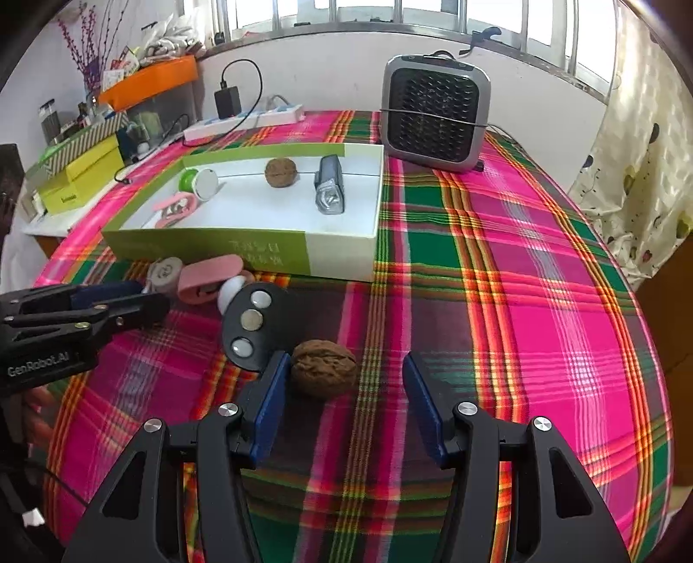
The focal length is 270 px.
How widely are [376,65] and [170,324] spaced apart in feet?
1.948

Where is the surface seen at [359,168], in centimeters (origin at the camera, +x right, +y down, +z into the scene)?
(1.5, -11.9, 24.2)

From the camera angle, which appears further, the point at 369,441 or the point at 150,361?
the point at 150,361

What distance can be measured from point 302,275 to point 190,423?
11.4cm

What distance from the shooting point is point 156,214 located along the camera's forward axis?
22.6 centimetres

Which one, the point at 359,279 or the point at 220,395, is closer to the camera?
the point at 220,395

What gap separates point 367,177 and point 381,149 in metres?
0.033

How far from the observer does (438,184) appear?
239 mm

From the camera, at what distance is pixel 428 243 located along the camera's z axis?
7.30 inches

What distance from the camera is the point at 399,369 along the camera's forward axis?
5.00 inches

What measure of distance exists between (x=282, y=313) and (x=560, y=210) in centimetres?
32.5

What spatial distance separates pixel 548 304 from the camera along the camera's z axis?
0.147 meters

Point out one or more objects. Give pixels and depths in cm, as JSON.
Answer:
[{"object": "plaid tablecloth", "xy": [519, 303], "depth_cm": 14.9}, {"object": "white ball", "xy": [229, 292], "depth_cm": 13.1}, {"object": "black clip-like gadget", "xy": [251, 325], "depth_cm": 11.7}, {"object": "small grey heater", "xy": [435, 112], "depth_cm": 21.6}, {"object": "walnut", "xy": [324, 368], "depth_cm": 10.5}]

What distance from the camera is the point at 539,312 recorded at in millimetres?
144

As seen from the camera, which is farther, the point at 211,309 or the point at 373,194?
the point at 373,194

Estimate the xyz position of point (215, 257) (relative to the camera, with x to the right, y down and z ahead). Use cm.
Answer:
(-7.8, -2.0, 14.7)

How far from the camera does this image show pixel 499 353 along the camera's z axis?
12.8 centimetres

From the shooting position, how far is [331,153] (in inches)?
9.21
